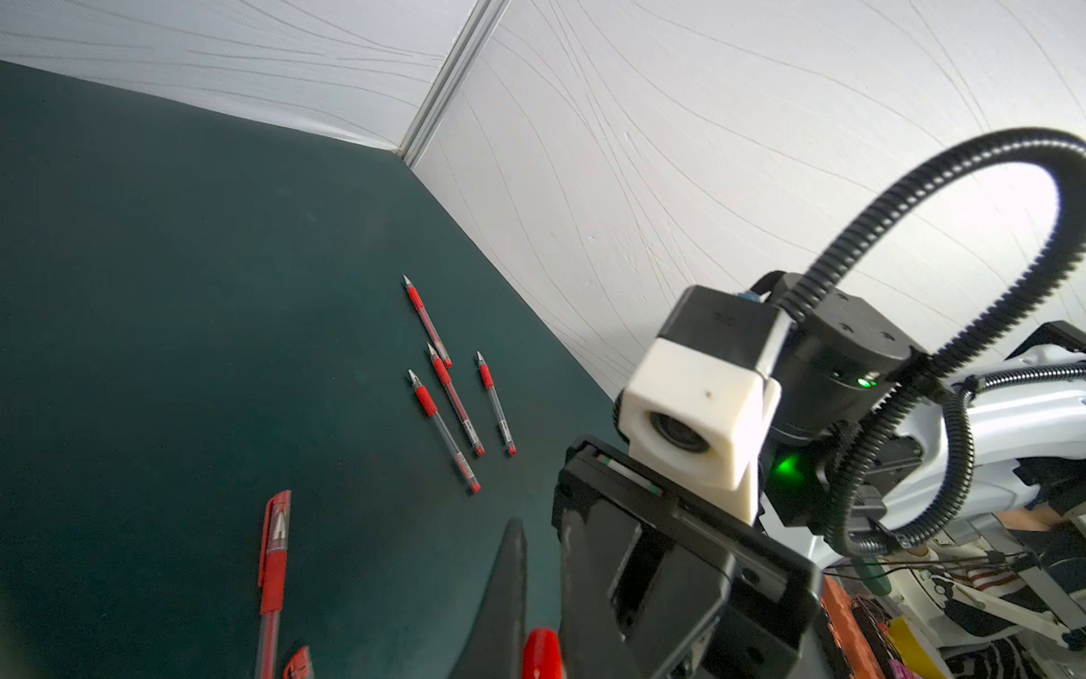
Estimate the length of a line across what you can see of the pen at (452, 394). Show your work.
Actual span ≈ 13.3 cm
Edge pixels: (428, 345), (482, 455)
Apparent span = √((482 − 428)² + (455 − 345)²) = 123 px
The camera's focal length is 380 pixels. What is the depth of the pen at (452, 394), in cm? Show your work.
Depth = focal length × actual span / apparent span = 380 × 13.3 / 123 = 41.1 cm
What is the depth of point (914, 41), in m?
0.474
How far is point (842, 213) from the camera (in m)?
0.533
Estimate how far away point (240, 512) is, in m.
0.233
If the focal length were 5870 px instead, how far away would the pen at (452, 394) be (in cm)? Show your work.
Depth = focal length × actual span / apparent span = 5870 × 13.3 / 123 = 634.7 cm
